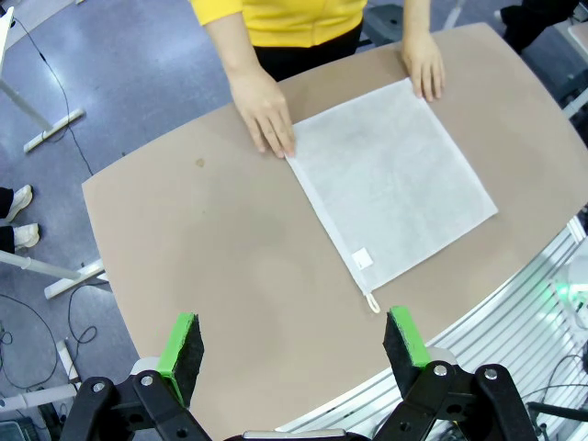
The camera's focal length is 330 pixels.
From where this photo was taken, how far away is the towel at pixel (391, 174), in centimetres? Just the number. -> 62.0
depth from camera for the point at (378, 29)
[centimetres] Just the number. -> 131.9
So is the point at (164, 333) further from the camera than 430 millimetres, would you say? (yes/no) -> Yes
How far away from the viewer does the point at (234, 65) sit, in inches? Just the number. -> 21.1
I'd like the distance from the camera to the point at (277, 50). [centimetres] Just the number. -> 78.8
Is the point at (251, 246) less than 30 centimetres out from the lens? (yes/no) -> No
